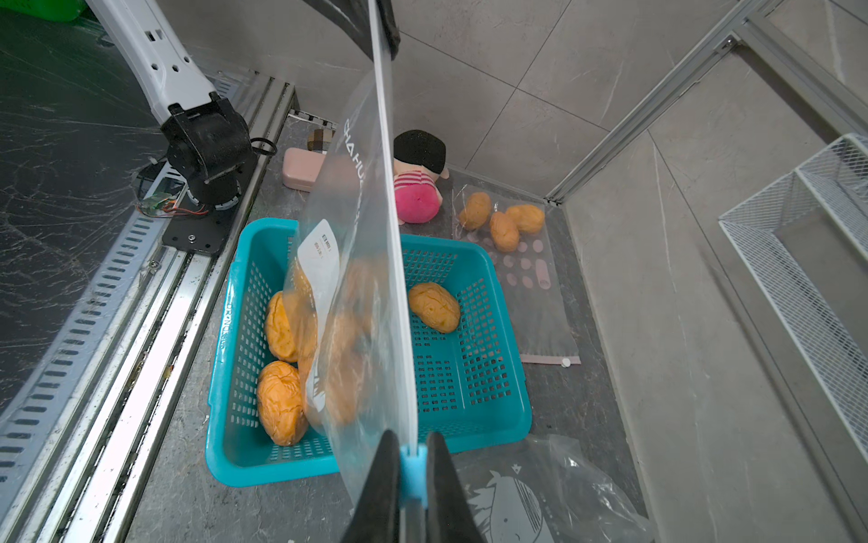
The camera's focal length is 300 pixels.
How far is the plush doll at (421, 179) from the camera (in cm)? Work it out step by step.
Real size ≈ 17.1 cm
Endpoints: (421, 130), (421, 222)
Apparent size = 222 − 130 = 92 px
Distance = focal length × real size / apparent size = 300 × 17.1 / 92 = 55.8 cm
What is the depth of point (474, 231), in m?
0.646
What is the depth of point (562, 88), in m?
0.641
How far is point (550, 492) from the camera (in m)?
0.371
